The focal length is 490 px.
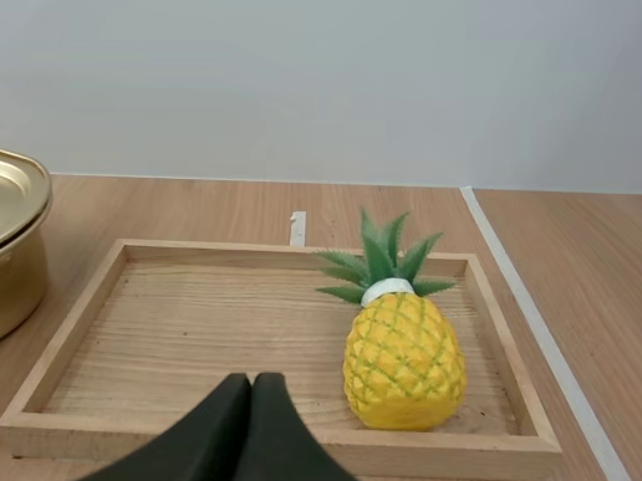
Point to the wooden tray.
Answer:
(71,375)

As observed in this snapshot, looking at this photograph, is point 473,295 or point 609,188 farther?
point 609,188

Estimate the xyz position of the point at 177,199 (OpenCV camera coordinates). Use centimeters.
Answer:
(-13.3, -3.8, 44.7)

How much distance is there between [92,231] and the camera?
1.303 ft

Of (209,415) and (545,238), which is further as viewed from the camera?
(545,238)

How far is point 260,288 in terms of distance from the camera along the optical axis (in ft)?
1.08

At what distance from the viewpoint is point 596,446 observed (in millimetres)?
246

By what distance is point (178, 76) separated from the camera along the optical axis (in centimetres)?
42.9

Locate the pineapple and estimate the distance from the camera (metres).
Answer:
[404,361], 0.209 metres

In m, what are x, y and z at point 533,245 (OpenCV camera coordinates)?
(0.175, 0.004, 0.403)

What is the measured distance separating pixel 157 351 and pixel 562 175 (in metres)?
0.41

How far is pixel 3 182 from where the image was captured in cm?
31.4

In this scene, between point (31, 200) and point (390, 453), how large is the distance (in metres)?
0.25

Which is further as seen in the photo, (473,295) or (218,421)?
(473,295)

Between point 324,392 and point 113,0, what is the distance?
1.157 feet

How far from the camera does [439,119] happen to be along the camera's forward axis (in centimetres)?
45.0

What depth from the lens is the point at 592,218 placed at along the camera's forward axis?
44.5 cm

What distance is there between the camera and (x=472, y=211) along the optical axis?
446 millimetres

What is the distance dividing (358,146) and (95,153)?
0.26 meters
